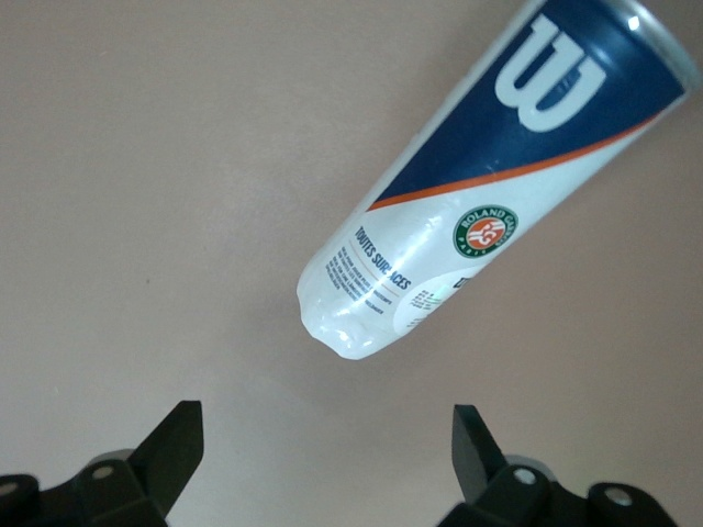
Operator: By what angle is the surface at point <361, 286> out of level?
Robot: roughly 19°
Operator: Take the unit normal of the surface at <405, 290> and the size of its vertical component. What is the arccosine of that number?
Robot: roughly 8°
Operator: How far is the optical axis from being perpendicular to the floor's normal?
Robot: roughly 57°
